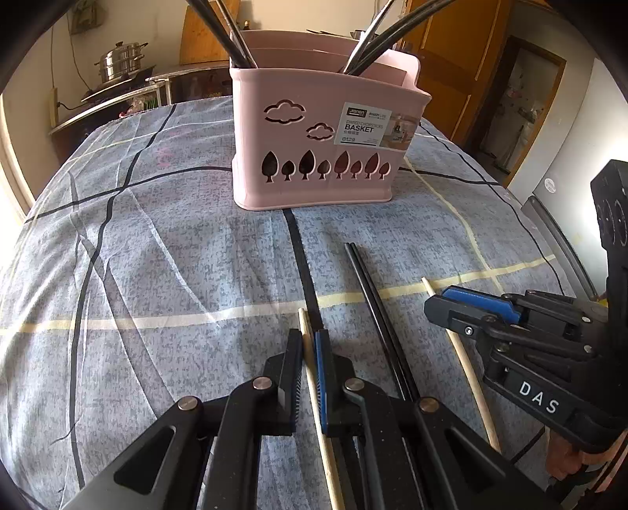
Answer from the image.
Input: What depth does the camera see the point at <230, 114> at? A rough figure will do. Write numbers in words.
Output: Thirty centimetres.
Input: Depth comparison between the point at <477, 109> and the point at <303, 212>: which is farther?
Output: The point at <477, 109>.
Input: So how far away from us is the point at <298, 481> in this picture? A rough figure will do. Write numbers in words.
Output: Eight centimetres.
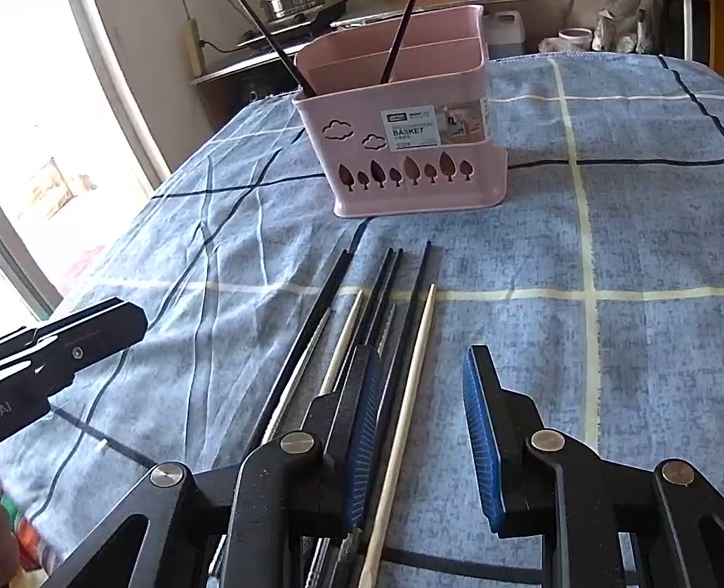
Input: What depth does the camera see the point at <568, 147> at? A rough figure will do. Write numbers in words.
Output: Thirty-four centimetres.
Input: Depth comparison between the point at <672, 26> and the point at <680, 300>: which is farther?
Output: The point at <672, 26>.
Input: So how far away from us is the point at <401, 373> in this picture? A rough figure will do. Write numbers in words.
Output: Twenty-four centimetres.
